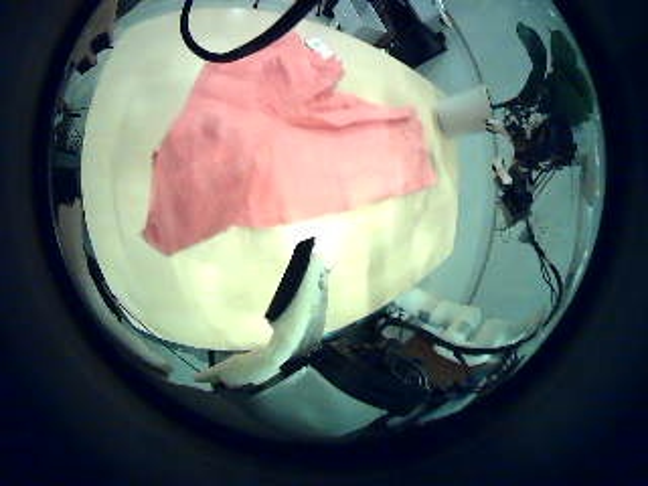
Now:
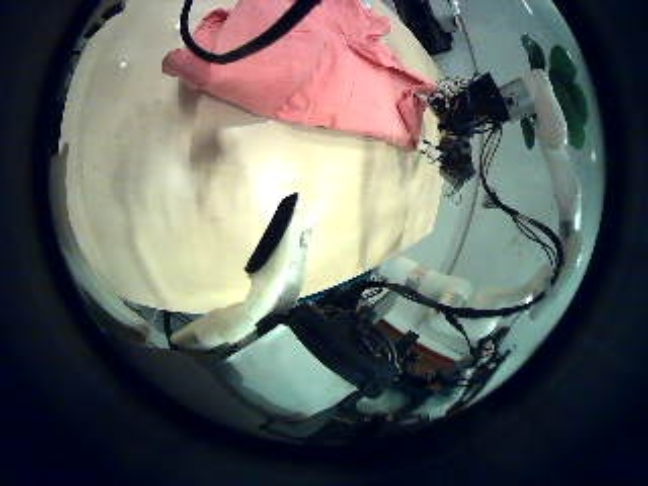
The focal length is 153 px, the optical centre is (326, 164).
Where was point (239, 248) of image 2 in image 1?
[262, 311]
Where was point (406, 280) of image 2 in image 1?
[419, 313]
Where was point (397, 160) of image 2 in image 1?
[397, 214]
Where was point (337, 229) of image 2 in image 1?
[340, 289]
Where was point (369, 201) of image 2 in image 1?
[370, 260]
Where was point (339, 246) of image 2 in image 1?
[345, 299]
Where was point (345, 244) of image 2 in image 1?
[351, 296]
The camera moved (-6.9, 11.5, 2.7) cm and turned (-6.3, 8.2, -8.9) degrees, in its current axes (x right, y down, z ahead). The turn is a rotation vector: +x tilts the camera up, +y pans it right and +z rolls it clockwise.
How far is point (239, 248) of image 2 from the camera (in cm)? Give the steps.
In image 1: (262, 311)
Lens distortion: too large to triangulate
Depth by eye ≈ 17.6 cm
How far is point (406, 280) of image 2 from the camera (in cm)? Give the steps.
In image 1: (419, 313)
Lens distortion: too large to triangulate
Depth by eye ≈ 35.5 cm
